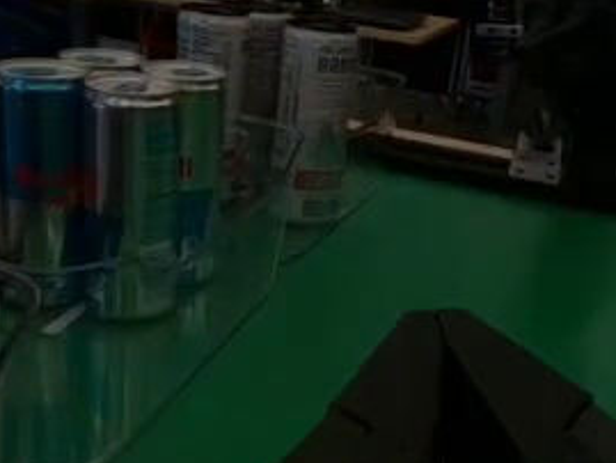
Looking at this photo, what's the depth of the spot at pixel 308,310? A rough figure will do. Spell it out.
forty-eight centimetres

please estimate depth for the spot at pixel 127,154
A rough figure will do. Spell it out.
forty-one centimetres

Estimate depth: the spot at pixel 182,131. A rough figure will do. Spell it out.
forty-four centimetres

